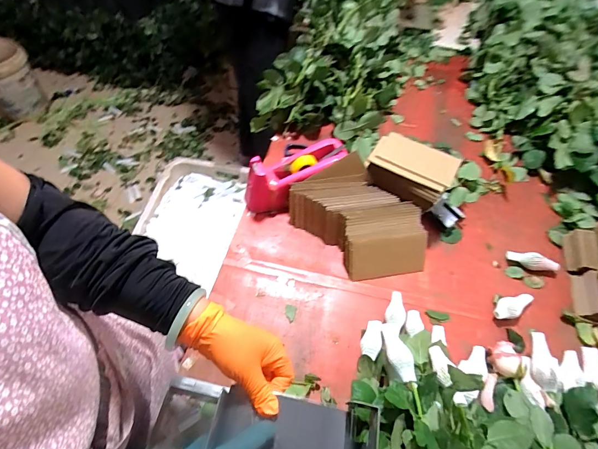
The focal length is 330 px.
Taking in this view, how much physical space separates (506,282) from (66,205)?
69.6 cm

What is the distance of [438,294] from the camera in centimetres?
59.9

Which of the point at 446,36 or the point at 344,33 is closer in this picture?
the point at 344,33

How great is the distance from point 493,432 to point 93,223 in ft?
1.836

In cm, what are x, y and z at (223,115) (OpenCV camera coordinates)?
(-45.6, -64.5, 194.5)

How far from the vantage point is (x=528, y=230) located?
0.690 m

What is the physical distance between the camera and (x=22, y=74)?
158.0cm

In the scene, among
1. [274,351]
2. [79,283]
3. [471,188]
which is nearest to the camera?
[79,283]

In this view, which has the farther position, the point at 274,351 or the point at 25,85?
the point at 25,85

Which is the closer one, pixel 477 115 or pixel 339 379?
pixel 339 379

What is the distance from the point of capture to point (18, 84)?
161.3cm

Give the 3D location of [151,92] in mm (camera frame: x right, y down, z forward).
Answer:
(-914, -806, 1978)

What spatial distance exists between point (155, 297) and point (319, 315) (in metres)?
0.303

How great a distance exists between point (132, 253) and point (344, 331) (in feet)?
1.182

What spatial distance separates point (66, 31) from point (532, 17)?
2.137 m

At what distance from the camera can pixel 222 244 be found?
3.898ft

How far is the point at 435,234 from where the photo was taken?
0.667m

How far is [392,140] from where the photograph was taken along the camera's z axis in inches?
25.41

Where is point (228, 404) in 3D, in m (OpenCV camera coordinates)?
(-0.078, 0.198, 0.351)

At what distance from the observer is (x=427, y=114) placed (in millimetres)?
889

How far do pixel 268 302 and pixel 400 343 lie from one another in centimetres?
21.7

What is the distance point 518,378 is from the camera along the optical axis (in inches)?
20.18

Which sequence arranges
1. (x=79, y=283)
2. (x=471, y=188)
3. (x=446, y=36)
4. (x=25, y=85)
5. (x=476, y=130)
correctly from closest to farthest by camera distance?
(x=79, y=283) < (x=471, y=188) < (x=476, y=130) < (x=446, y=36) < (x=25, y=85)
